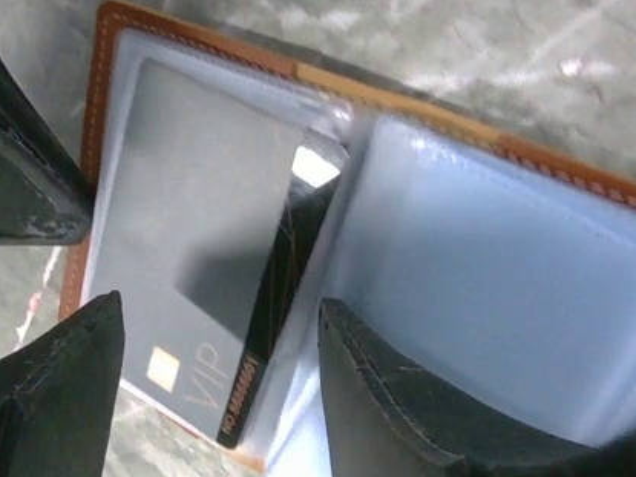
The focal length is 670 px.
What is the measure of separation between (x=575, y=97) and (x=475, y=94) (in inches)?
0.69

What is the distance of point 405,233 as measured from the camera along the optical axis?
0.441 feet

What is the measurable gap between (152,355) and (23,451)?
96 millimetres

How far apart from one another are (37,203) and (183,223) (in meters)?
0.036

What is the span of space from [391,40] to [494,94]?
23mm

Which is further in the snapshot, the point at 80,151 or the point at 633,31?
the point at 80,151

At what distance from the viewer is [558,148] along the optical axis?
0.128 metres

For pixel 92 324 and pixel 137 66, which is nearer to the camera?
pixel 92 324

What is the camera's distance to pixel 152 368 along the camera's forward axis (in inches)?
6.83

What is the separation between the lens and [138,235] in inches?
6.43

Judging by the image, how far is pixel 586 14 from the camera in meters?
0.121

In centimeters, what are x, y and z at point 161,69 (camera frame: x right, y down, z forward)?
(-3.6, -3.9, 15.0)

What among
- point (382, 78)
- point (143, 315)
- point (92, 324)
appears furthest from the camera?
point (143, 315)

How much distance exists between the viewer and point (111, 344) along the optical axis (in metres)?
0.128

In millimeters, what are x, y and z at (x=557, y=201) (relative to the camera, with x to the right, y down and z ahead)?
(41, -7, 121)

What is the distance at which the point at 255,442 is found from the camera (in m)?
0.166

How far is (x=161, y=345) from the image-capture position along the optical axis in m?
0.170

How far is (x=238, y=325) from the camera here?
157 mm

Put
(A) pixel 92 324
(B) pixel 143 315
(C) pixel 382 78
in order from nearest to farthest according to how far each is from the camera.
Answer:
(A) pixel 92 324 < (C) pixel 382 78 < (B) pixel 143 315

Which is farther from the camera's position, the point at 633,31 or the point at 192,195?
the point at 192,195

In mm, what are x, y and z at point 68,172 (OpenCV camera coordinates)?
(-63, -16, 160)

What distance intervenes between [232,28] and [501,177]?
0.228 ft
